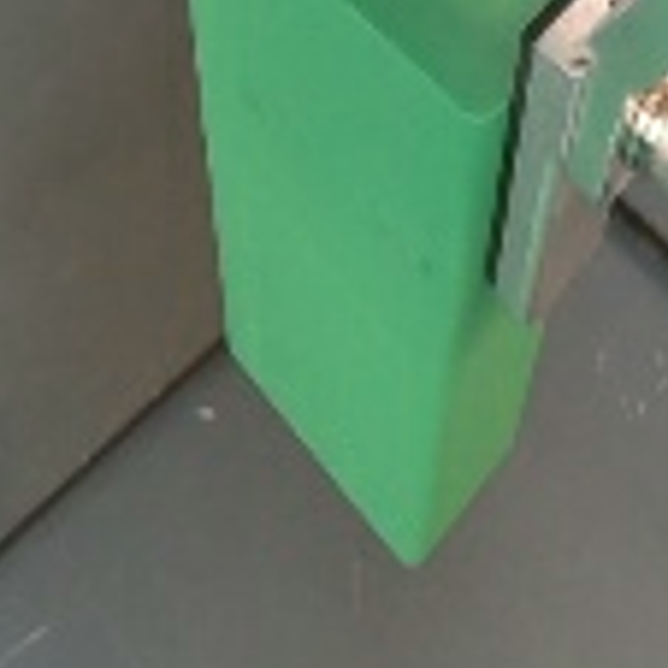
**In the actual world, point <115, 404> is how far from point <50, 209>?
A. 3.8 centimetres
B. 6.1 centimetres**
B

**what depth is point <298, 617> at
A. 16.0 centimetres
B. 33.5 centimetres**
B

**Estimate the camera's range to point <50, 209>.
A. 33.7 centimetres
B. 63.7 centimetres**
A

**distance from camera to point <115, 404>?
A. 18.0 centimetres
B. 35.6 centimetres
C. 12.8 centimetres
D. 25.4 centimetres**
B

